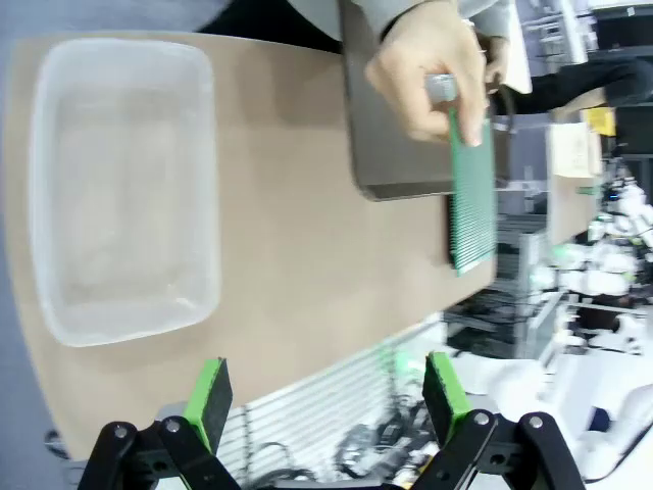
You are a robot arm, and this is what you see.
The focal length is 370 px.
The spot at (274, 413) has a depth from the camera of seventy-eight centimetres.
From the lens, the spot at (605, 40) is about two hundred ninety-eight centimetres away.
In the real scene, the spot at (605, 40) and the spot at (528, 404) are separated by four hundred sixty-five centimetres, point to point.
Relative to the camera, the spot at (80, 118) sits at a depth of thirty-seven centimetres.
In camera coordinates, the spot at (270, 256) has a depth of fifty-eight centimetres.
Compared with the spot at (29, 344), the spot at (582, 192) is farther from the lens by one hundred sixty-one centimetres.
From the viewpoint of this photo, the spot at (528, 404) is seventy-six centimetres away.
